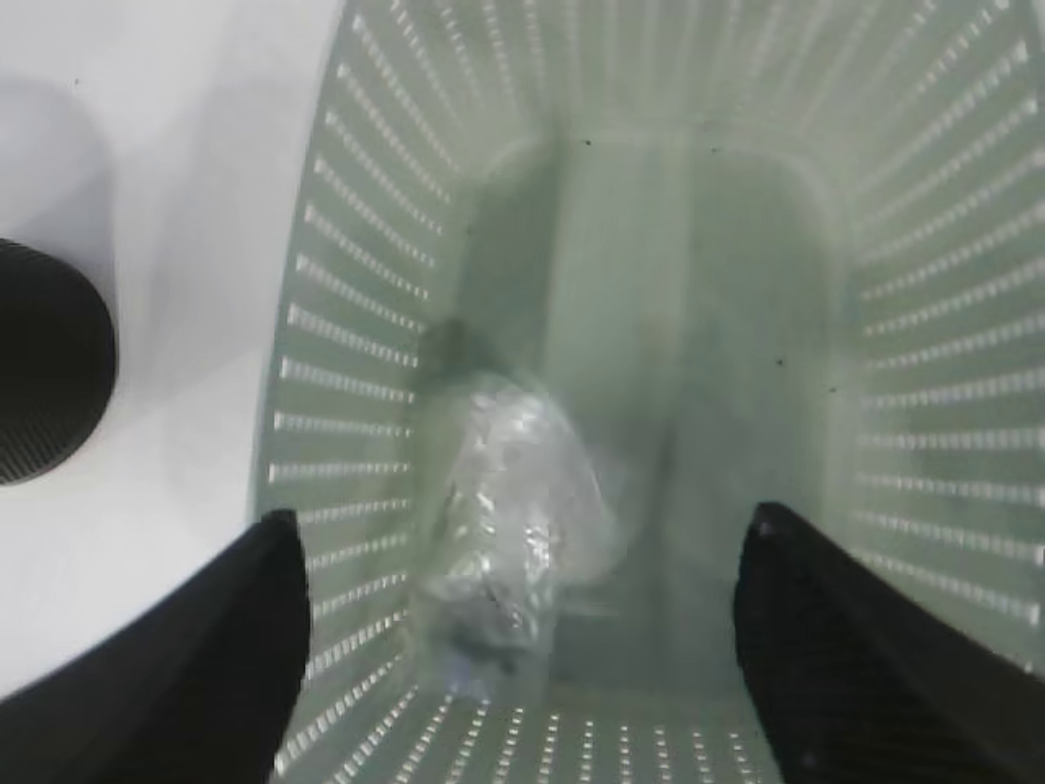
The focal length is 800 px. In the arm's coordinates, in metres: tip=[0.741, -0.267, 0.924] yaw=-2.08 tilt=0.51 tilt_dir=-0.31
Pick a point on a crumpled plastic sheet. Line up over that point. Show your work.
Crumpled plastic sheet: at (510, 518)
Where the gripper would land: (553, 474)
Gap right in the image ≈ -0.013 m
Gap up in the image ≈ -0.013 m
Image right, in the arm's axes = (cos(yaw), sin(yaw)) = (cos(-2.08), sin(-2.08)) = (-0.487, -0.873)
Image up, in the arm's axes = (-sin(yaw), cos(yaw)) = (0.873, -0.487)
Move = gap right × image right + gap up × image up = -0.013 × (-0.487, -0.873) + (-0.013) × (0.873, -0.487) = (-0.005, 0.018) m
Target = tip + move = (0.741, -0.267) + (-0.005, 0.018) = (0.736, -0.249) m
Distance to move = √((-0.005)² + 0.018²) = 0.019 m
Lined up already (within 0.02 m)? 0.019 < 0.02, so yes
